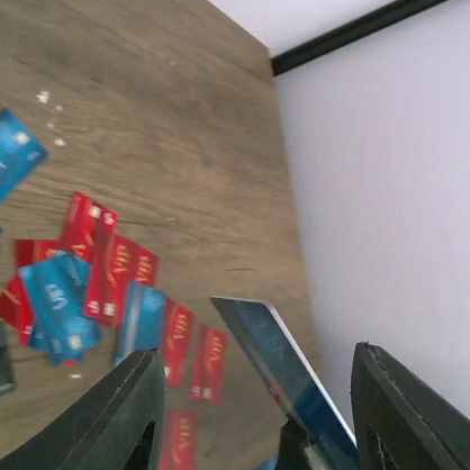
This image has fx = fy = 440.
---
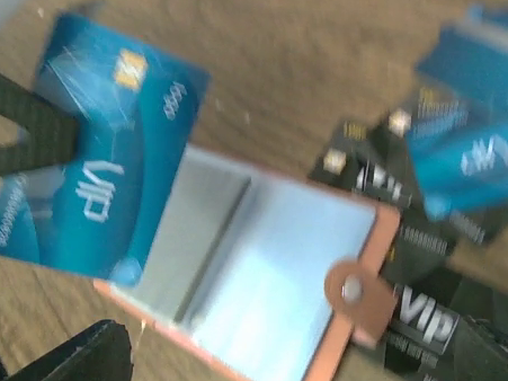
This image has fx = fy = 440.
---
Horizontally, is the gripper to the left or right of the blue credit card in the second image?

right

